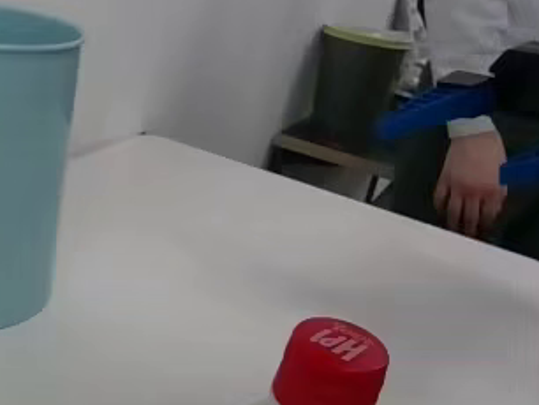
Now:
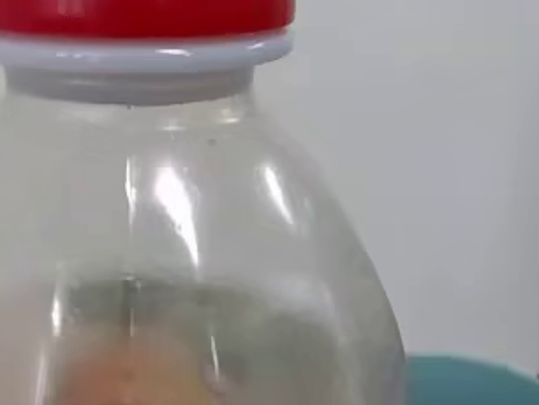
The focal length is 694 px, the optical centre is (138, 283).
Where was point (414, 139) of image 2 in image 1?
out of view
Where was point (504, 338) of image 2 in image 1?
[103, 83]
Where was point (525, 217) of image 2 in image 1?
out of view
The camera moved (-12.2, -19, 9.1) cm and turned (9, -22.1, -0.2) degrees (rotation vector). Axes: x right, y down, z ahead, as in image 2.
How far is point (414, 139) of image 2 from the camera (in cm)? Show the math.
In image 1: out of view, so can't triangulate
Depth by eye: about 57.2 cm
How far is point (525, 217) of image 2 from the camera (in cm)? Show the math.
In image 1: out of view, so can't triangulate
Depth by eye: about 75.7 cm
